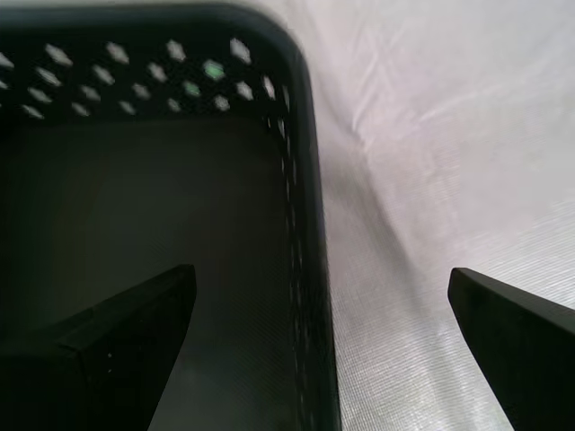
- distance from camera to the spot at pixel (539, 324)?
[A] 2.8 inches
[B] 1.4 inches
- [A] 2.8 inches
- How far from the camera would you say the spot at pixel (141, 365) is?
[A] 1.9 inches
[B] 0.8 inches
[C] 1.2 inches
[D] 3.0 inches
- [D] 3.0 inches
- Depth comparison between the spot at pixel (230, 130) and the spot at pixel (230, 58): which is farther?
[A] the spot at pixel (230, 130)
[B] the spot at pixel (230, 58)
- [A] the spot at pixel (230, 130)
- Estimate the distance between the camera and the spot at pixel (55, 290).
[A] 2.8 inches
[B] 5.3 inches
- [B] 5.3 inches
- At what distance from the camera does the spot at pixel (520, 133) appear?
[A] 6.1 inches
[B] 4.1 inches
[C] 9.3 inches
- [A] 6.1 inches
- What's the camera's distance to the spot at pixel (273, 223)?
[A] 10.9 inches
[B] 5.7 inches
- [B] 5.7 inches
